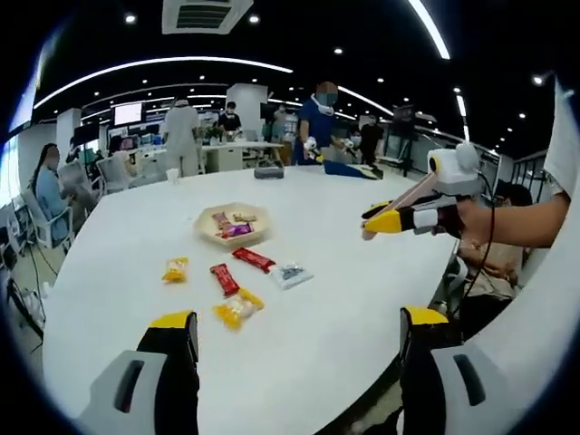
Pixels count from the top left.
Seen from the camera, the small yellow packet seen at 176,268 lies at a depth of 12.5 in.
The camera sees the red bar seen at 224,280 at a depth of 12.6 in.
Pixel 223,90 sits 189.9 in from the camera.
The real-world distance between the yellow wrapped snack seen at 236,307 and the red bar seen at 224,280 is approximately 2.8 in.
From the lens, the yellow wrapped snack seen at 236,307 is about 10.5 in away.
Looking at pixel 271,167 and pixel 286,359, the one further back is pixel 271,167.
